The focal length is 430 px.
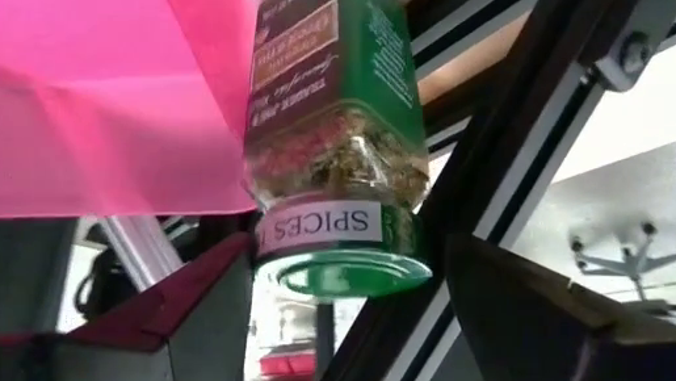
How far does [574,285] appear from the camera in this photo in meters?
0.077

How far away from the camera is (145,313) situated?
6.4 cm

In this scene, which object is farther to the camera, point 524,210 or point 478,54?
point 478,54

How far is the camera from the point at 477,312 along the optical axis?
92 millimetres

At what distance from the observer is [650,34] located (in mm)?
107

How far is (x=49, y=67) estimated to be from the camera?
0.189 m

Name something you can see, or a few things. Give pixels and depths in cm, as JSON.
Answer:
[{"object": "green-lidded spice jar", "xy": [334, 108], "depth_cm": 9.5}]

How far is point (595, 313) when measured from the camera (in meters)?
0.066

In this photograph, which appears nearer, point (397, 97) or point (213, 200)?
point (397, 97)

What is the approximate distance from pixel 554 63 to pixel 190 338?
0.106 metres

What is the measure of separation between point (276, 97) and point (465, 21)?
0.084m

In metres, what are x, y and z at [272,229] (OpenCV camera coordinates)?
(-0.014, 0.008, 0.093)

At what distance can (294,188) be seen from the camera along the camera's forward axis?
9.7cm

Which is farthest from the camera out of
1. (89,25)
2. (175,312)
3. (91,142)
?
(91,142)

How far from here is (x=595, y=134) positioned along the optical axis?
25.2cm

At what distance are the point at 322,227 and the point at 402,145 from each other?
0.030m

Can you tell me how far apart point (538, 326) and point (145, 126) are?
0.183 meters

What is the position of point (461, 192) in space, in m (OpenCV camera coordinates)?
(0.033, 0.000, 0.118)
